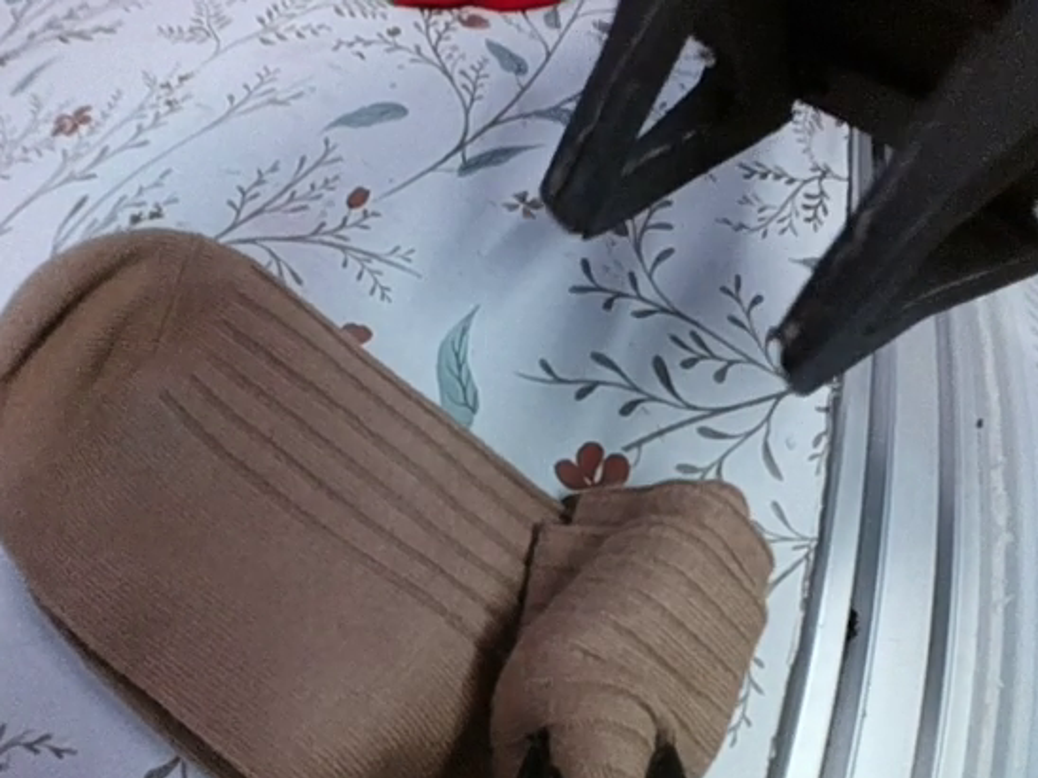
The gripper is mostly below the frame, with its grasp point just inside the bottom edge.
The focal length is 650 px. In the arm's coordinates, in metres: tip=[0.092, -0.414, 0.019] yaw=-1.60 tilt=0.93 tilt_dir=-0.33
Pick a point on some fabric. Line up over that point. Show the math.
Fabric: at (268, 538)
Going straight down, the gripper lands at: (563, 764)
Gap right in the image: about -0.056 m
Gap up in the image: about 0.034 m
Image right, in the arm's axes = (cos(yaw), sin(yaw)) = (cos(-1.60), sin(-1.60)) = (-0.029, -1.000)
Image up, in the arm's axes = (-sin(yaw), cos(yaw)) = (1.000, -0.029)
Move = gap right * image right + gap up * image up = -0.056 * (-0.029, -1.000) + 0.034 * (1.000, -0.029) = (0.036, 0.055) m
Goal = tip + move = (0.092, -0.414) + (0.036, 0.055) = (0.128, -0.359) m
Distance to move = sqrt(0.036^2 + 0.055^2) = 0.066 m
Lined up before moving (within 0.02 m)? 0.066 >= 0.02, so no
